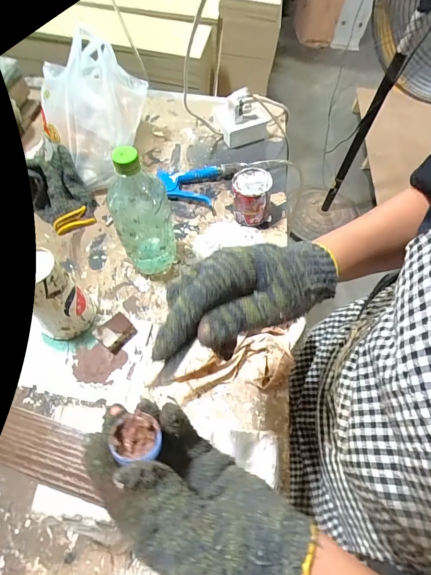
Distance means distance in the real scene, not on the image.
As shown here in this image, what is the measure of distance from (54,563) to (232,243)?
1.611 ft

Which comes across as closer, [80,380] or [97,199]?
[80,380]

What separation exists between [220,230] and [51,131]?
1.196 ft

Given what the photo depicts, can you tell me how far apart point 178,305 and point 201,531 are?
0.135 m

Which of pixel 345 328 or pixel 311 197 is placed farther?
pixel 311 197

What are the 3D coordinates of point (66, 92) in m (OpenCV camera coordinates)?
(-0.270, -0.354, 0.594)

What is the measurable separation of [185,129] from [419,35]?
85.6cm

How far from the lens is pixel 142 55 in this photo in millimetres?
1059

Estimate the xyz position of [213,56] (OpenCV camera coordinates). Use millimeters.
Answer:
(-11, -1086, 1538)

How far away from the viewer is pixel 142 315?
0.511 meters

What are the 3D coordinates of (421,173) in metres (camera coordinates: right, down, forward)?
(0.212, -0.117, 0.337)

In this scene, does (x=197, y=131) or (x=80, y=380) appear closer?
(x=80, y=380)

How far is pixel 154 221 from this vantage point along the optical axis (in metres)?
0.443

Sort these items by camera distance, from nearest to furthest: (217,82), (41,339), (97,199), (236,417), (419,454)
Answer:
(419,454), (236,417), (41,339), (97,199), (217,82)

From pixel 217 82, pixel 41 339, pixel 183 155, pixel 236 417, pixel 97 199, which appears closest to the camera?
pixel 236 417

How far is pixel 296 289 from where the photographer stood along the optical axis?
0.243 metres

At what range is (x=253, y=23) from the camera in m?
1.322

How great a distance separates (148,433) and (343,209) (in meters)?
1.878

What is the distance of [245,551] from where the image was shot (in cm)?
19.2

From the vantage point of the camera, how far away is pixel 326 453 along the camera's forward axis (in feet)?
1.352

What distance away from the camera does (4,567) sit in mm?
364

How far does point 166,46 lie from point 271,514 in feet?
5.311

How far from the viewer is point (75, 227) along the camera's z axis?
60.5 cm
